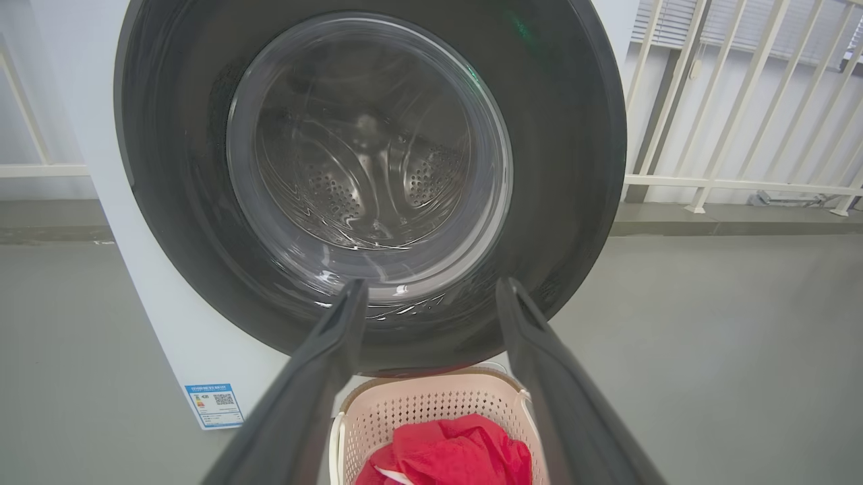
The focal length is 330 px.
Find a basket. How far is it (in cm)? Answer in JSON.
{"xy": [391, 403], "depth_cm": 50.6}
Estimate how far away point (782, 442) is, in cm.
55.8
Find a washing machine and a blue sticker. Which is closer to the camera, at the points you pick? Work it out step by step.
Washing machine: pixel (331, 142), depth ≈ 38.8 cm
Blue sticker: pixel (214, 399), depth ≈ 49.1 cm
Comparison: 38.8 < 49.1
Closer to the camera: washing machine
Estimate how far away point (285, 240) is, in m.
0.410
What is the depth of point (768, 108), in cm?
132.3
